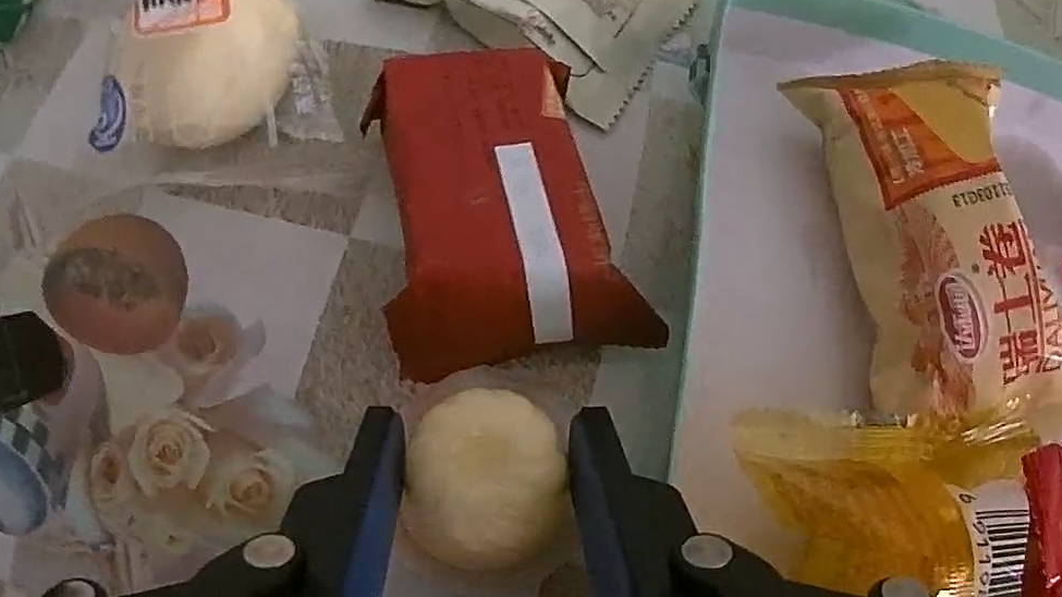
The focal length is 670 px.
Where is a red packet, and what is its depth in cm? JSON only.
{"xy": [511, 270], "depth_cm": 13.2}
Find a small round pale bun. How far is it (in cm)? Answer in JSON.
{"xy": [487, 472], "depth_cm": 11.0}
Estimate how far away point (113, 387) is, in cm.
15.6
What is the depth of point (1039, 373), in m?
0.104
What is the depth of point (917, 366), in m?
0.118
